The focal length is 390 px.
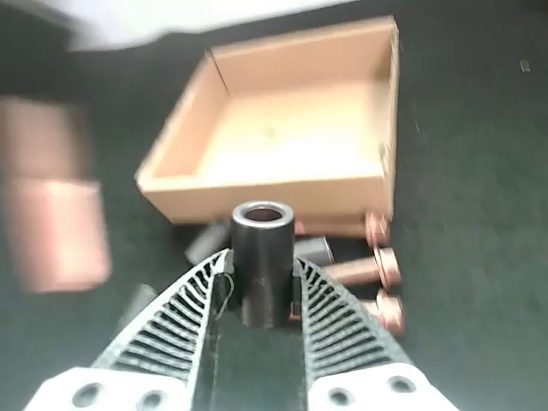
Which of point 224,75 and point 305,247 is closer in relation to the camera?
point 305,247

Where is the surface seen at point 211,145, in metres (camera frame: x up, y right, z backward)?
(0.046, -0.049, -0.331)

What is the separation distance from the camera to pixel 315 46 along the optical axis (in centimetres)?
31.7

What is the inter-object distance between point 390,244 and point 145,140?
0.268 meters

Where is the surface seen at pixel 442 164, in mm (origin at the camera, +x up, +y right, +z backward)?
(22, 110, -248)

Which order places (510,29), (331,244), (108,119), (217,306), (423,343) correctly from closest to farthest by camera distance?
(217,306), (423,343), (331,244), (510,29), (108,119)

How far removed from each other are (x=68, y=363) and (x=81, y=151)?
0.791 feet

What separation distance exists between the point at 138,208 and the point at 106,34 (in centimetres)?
32.8

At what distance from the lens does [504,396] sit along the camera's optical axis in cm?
16.4

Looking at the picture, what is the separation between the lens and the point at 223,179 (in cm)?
23.8

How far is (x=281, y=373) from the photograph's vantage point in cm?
20.4

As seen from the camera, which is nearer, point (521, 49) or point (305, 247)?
point (305, 247)

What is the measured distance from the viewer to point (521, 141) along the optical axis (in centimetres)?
23.8

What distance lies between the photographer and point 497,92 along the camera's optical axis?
0.269m

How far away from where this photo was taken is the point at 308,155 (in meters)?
0.291

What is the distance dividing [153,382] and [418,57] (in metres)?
0.324

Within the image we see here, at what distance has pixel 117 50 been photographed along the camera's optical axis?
55.9 centimetres

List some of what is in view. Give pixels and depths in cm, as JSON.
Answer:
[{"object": "black sleeve", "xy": [263, 252], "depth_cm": 11.3}, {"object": "cardboard box", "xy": [258, 193], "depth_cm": 23.6}]
